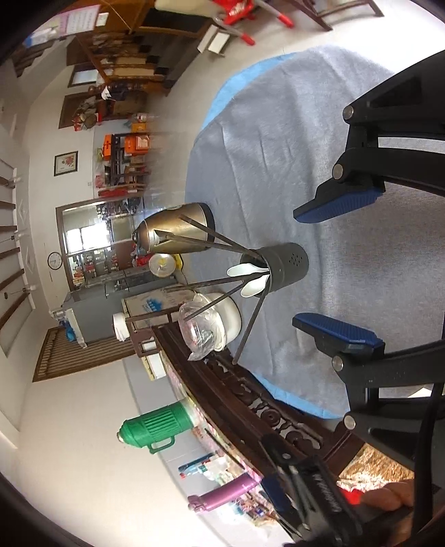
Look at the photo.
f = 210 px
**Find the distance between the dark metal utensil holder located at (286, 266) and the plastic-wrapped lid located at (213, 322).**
292 millimeters.

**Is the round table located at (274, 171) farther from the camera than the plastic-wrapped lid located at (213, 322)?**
No.

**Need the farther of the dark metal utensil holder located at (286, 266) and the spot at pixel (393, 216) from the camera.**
The dark metal utensil holder located at (286, 266).

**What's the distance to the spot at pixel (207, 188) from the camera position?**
595 millimeters.

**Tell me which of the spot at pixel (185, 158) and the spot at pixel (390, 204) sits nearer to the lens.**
The spot at pixel (390, 204).

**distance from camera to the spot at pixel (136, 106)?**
2994 millimeters.

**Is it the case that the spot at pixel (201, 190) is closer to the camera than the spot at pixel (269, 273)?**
No.

